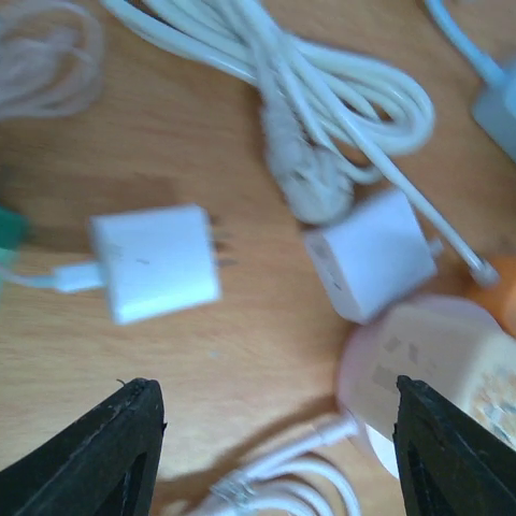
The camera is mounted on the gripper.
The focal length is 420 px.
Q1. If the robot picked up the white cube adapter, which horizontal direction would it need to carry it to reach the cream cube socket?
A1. right

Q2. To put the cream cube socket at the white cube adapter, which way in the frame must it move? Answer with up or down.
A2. up

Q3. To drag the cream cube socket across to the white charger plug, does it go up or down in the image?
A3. up

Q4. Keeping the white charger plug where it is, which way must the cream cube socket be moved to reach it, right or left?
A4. left

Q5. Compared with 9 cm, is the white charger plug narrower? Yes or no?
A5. yes

